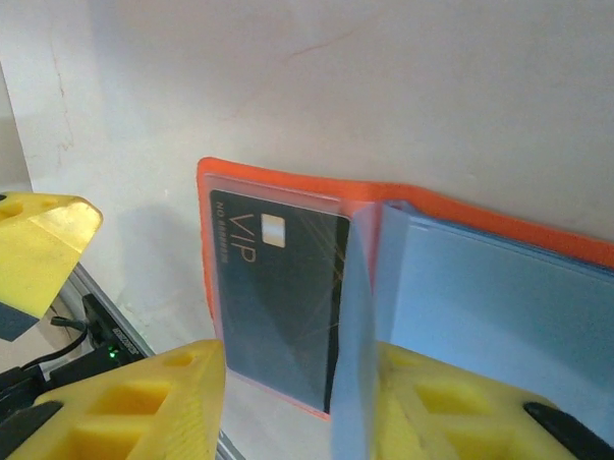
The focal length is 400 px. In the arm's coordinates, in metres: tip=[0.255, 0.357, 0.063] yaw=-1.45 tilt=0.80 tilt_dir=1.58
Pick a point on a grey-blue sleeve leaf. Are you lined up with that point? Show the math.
Grey-blue sleeve leaf: at (353, 318)
Going straight down, the gripper lands at: (386, 294)
Gap right in the image ≈ -0.007 m
Gap up in the image ≈ -0.009 m
Image right, in the arm's axes = (cos(yaw), sin(yaw)) = (cos(-1.45), sin(-1.45)) = (0.121, -0.993)
Image up, in the arm's axes = (-sin(yaw), cos(yaw)) = (0.993, 0.121)
Move = gap right * image right + gap up * image up = -0.007 * (0.121, -0.993) + (-0.009) * (0.993, 0.121) = (-0.010, 0.006) m
Goal = tip + move = (0.255, 0.357) + (-0.010, 0.006) = (0.245, 0.363) m
Length of the move = sqrt((-0.010)^2 + 0.006^2) = 0.012 m
Lined up (within 0.02 m)? 0.012 < 0.02, so yes
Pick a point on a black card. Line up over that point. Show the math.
Black card: at (278, 297)
Going straight down, the gripper lands at: (386, 294)
Gap right in the image ≈ -0.034 m
Gap up in the image ≈ -0.011 m
Image right, in the arm's axes = (cos(yaw), sin(yaw)) = (cos(-1.45), sin(-1.45)) = (0.121, -0.993)
Image up, in the arm's axes = (-sin(yaw), cos(yaw)) = (0.993, 0.121)
Move = gap right * image right + gap up * image up = -0.034 * (0.121, -0.993) + (-0.011) * (0.993, 0.121) = (-0.015, 0.032) m
Goal = tip + move = (0.255, 0.357) + (-0.015, 0.032) = (0.240, 0.389) m
Length of the move = sqrt((-0.015)^2 + 0.032^2) = 0.035 m
Lined up to begin with (within 0.02 m)? 0.035 >= 0.02, so no
